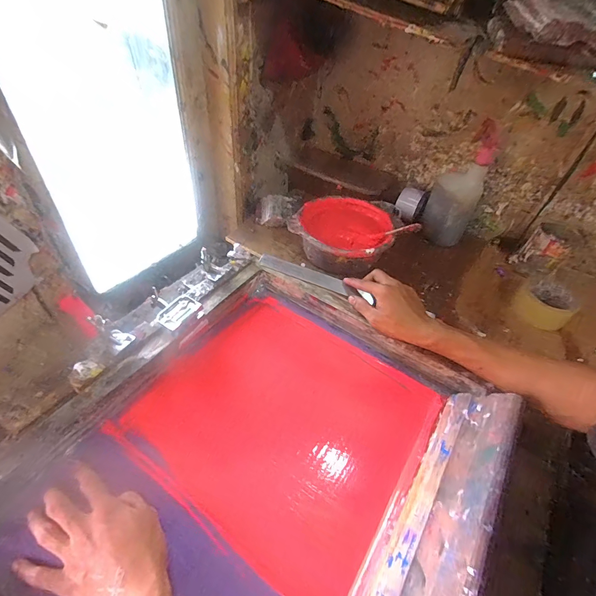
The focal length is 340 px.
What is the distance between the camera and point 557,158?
65.3cm

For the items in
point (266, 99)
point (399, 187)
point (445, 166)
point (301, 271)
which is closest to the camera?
point (301, 271)

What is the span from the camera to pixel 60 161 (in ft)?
5.551

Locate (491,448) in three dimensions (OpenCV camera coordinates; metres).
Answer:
(0.213, 0.164, 0.383)

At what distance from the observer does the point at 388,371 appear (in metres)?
0.532

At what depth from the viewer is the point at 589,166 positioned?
63.2cm

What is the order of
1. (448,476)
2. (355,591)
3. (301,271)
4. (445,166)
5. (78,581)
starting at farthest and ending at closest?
(445,166) → (301,271) → (448,476) → (355,591) → (78,581)

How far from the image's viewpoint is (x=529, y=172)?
689mm

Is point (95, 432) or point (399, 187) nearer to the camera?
point (95, 432)

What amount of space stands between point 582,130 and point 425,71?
311mm

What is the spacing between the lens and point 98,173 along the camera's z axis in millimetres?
1743

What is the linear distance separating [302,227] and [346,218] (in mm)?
115

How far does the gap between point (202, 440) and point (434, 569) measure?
0.946 ft

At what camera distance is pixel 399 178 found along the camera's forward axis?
0.842 m

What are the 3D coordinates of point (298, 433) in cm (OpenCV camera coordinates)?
(-0.1, 19.2, 48.8)

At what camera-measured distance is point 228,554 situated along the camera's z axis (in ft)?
1.199

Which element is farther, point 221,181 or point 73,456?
point 221,181

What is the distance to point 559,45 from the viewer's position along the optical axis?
36.3 cm

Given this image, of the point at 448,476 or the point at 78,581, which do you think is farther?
the point at 448,476

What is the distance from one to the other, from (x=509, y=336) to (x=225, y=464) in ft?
1.691

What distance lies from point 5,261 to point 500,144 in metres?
0.872

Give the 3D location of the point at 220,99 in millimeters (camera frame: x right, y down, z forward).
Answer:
(-153, -390, 643)

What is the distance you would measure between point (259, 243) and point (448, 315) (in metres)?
0.403
